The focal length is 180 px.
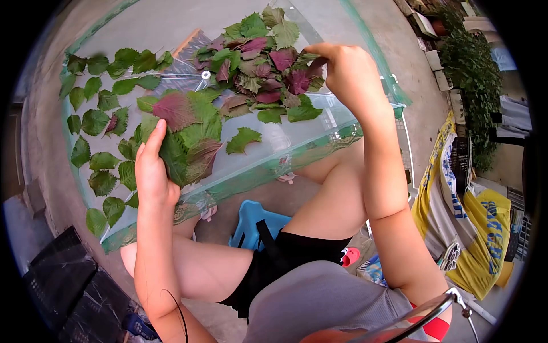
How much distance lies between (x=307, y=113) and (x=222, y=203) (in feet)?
1.876

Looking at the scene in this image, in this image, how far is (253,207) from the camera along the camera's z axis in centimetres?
73.9

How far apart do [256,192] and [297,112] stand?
52.5 centimetres

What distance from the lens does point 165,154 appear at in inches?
8.36

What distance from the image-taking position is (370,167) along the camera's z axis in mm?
235

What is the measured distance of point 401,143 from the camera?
0.623 meters

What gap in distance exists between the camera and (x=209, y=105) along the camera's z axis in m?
0.209

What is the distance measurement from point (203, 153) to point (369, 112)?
20.9cm

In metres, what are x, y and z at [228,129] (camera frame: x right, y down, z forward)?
(-0.087, -0.092, 0.342)

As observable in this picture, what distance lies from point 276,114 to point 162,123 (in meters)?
0.224

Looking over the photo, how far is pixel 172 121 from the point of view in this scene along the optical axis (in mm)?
198

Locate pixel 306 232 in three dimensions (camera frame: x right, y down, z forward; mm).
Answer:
(90, 146, 417)

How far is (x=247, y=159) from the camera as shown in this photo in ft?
0.877

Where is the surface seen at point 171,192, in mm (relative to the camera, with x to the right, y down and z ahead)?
(-129, 23, 201)

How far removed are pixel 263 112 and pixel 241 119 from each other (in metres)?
0.048

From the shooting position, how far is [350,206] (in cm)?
33.5

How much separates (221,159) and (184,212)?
107 millimetres

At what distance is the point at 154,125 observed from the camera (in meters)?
0.190
